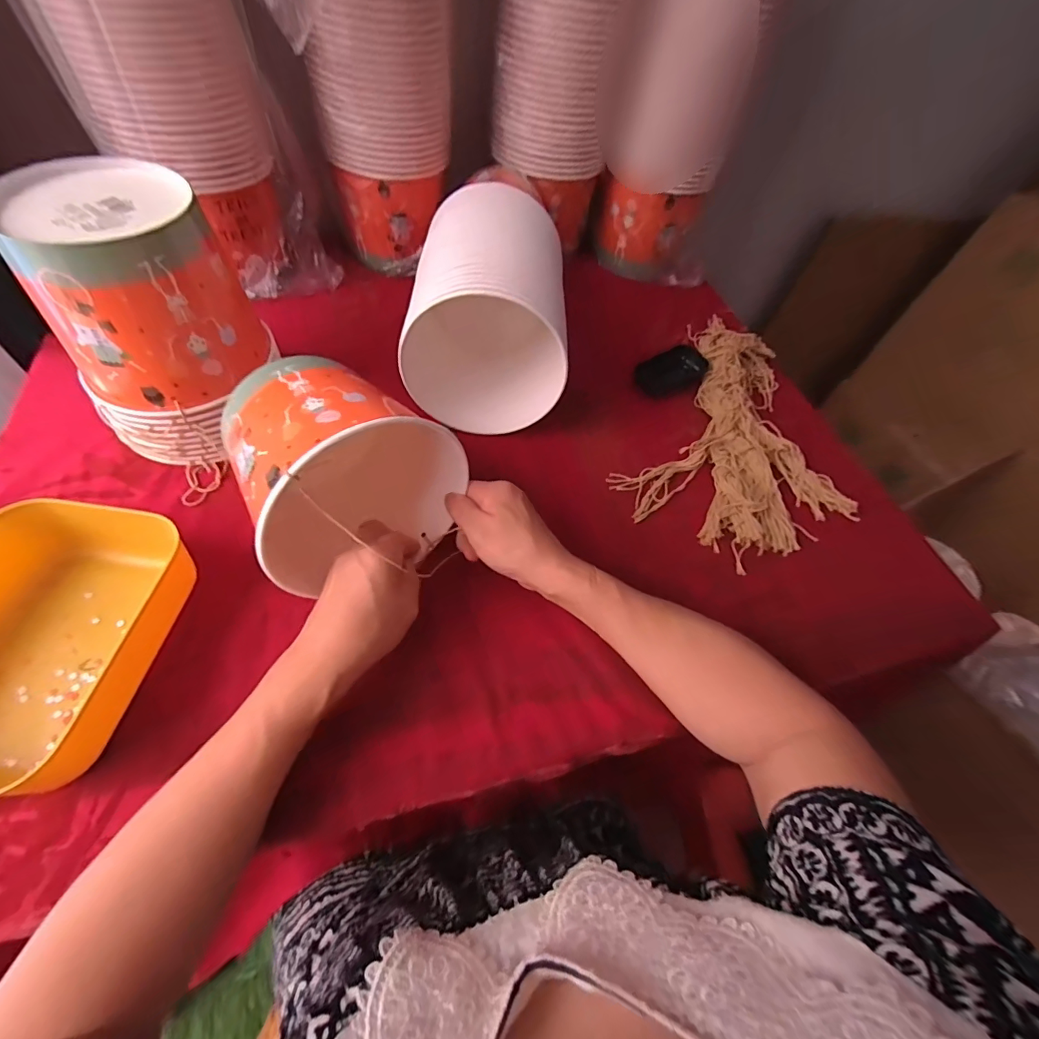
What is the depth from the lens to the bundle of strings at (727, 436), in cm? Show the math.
Edges: (695, 333), (810, 538)
Real size across the line of sight ~ 28.0 cm
Size in the image = sqrt((810 - 695)**2 + (538 - 333)**2) = 235 px
Focal length ~ 460 px
Depth = focal length * real size / size in the image = 460 * 28.0 / 235 = 54.8 cm
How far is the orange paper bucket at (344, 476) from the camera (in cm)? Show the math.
Edges: (234, 476), (470, 476)
Real size across the line of sight ~ 19.0 cm
Size in the image = 470 - 234 = 236 px
Depth = focal length * real size / size in the image = 460 * 19.0 / 236 = 37.0 cm
